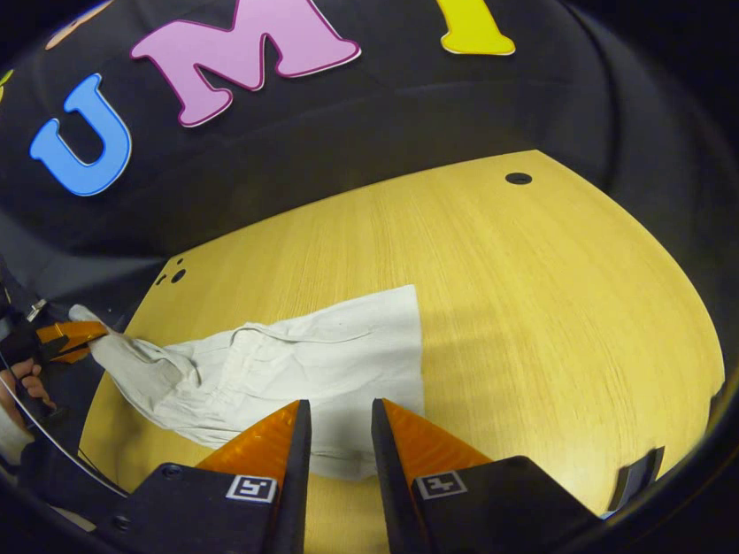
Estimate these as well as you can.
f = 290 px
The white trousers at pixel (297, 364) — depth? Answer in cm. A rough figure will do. It's 30 centimeters away.
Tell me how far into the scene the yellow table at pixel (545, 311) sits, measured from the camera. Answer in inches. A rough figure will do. Looks like 11 inches.
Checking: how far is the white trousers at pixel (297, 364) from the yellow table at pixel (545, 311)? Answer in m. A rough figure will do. I'd say 0.29 meters.
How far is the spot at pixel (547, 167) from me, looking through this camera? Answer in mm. That's 483 millimeters.
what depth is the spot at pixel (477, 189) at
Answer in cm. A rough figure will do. Estimated at 49 centimeters.
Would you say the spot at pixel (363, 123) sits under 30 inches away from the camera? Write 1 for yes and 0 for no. 1
